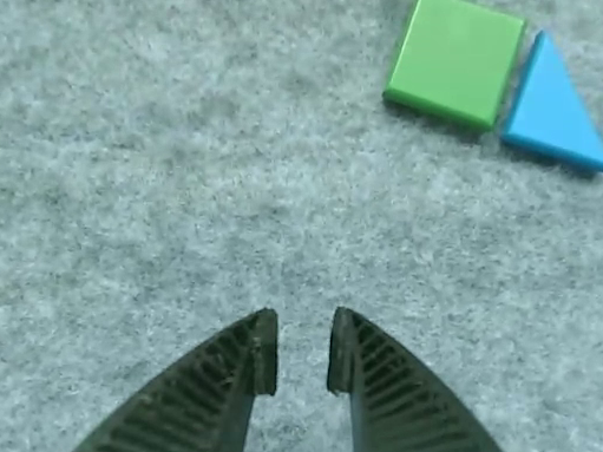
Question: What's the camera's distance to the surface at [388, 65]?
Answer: 0.172 meters

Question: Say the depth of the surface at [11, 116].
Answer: 0.176 meters

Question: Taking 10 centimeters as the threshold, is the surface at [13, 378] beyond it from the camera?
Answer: yes

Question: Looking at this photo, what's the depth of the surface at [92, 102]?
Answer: 0.175 meters

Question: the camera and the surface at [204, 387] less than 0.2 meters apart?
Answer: yes

